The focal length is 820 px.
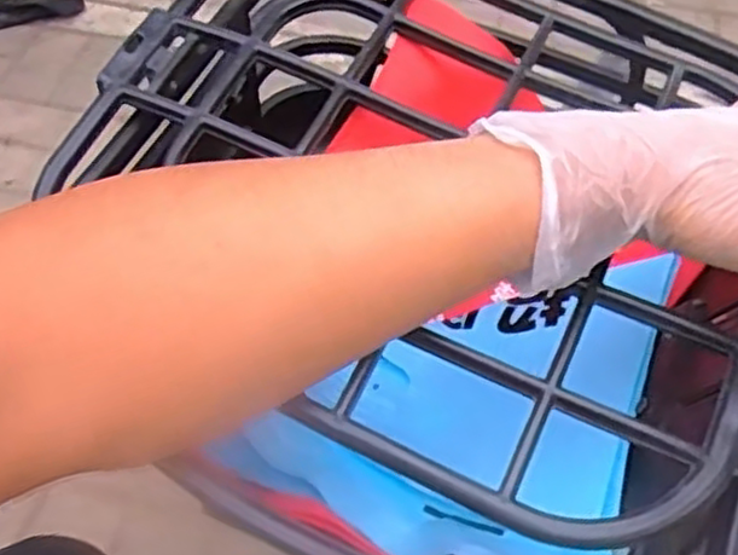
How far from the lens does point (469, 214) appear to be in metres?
0.26

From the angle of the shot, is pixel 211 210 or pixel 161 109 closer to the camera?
pixel 211 210

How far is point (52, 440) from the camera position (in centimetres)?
23.6

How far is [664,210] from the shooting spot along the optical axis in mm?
284

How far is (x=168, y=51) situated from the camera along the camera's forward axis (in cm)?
37.3

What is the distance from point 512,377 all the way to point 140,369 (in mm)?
139

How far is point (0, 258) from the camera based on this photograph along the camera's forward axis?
0.23 m

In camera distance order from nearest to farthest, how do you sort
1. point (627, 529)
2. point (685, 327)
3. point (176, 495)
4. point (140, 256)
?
point (140, 256), point (627, 529), point (685, 327), point (176, 495)

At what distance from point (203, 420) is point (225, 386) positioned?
0.050ft

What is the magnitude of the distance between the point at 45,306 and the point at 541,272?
0.531ft

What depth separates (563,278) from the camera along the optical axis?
29.2 centimetres

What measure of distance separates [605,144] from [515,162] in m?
0.03

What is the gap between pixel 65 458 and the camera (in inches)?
9.57

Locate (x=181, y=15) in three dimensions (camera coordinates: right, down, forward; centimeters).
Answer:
(-8.9, -12.4, 38.0)

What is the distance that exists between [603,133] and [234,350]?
14.2 cm

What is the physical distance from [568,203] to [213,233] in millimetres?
117

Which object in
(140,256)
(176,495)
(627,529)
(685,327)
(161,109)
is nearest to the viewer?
(140,256)

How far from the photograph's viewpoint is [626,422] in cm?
30.3

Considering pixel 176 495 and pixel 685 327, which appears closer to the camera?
pixel 685 327

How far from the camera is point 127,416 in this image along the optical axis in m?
0.24

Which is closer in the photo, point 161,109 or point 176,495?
point 161,109

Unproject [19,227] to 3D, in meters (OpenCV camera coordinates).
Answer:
(-0.106, -0.015, 0.239)

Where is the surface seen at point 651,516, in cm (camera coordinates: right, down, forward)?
(9.3, 7.9, 28.2)
